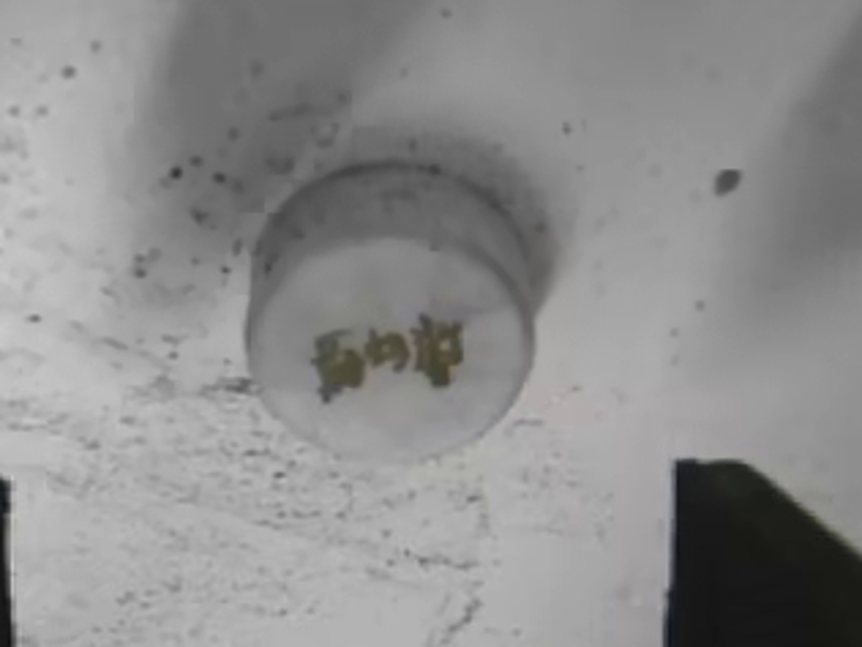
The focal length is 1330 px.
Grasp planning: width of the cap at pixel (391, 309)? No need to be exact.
3 cm
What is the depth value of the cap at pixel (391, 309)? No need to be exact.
13 cm
